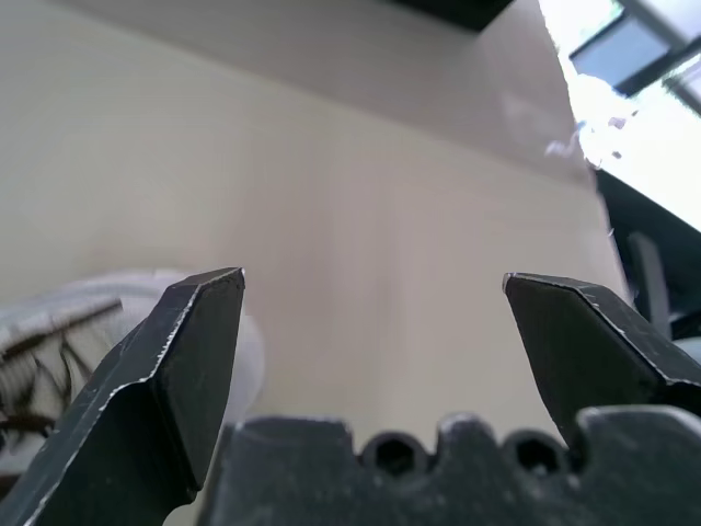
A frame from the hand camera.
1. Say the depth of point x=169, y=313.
6.9 cm or so.
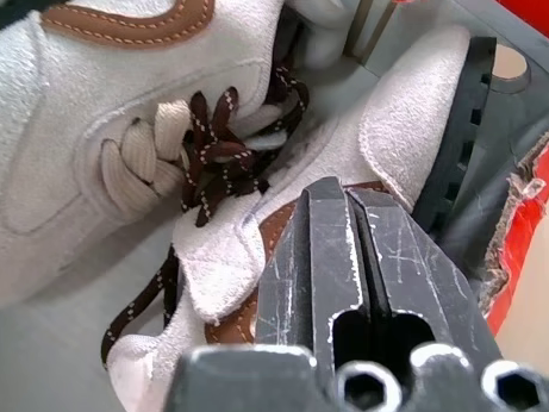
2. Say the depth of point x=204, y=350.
5.1 cm or so.
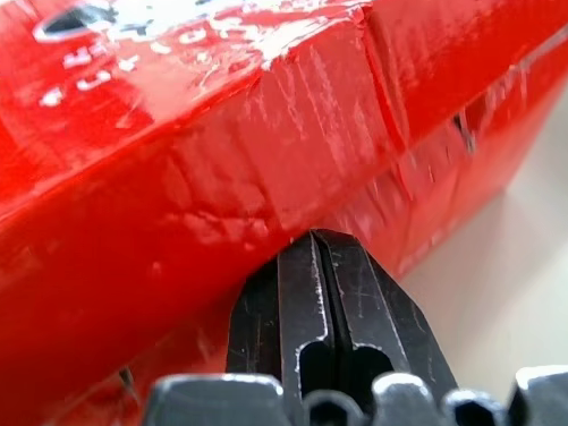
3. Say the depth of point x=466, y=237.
16.8 cm or so.
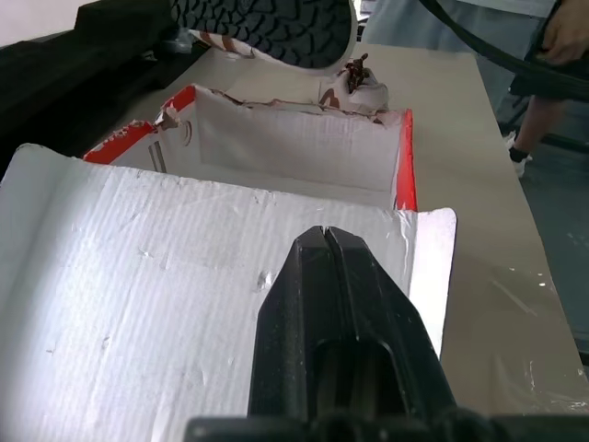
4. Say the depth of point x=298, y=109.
28.1 cm or so.
